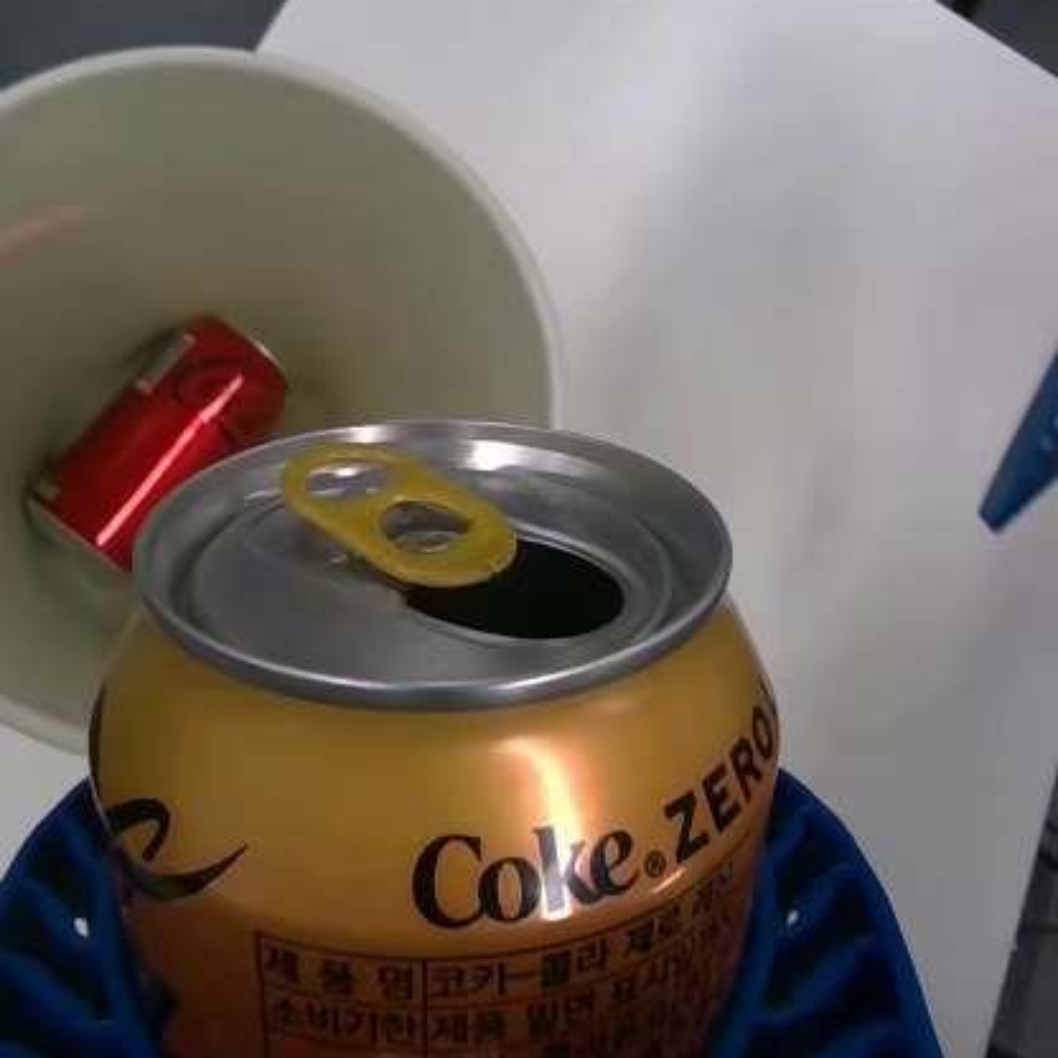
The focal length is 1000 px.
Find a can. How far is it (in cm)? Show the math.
Pixel: (204, 392)
Endpoints: (71, 546), (254, 341)
Span in the image = sqrt((254 - 71)**2 + (546 - 341)**2) = 275 px
Physical span ~ 12.0 cm
Distance from the camera = focal length * physical span / span in the image = 1000 * 12.0 / 275 = 43.6 cm
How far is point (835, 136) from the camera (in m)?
0.655
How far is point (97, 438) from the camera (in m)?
0.414
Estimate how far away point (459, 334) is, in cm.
34.8
